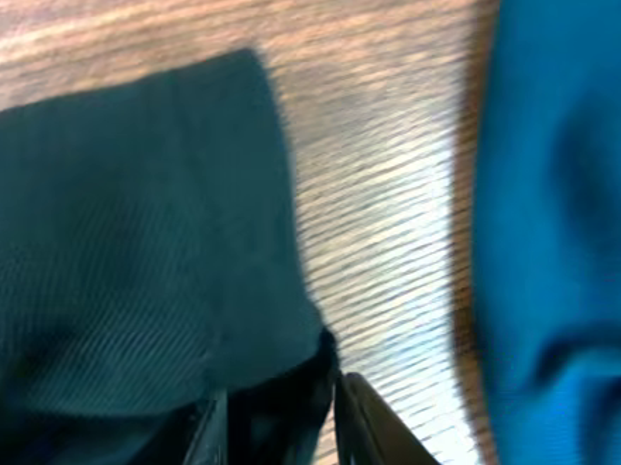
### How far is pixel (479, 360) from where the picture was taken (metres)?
0.117 m.

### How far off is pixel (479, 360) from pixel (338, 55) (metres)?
0.083 m.

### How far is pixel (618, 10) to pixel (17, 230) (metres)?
0.141 m.

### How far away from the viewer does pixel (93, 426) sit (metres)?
0.099 m.

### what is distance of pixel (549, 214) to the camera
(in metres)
0.108 m.

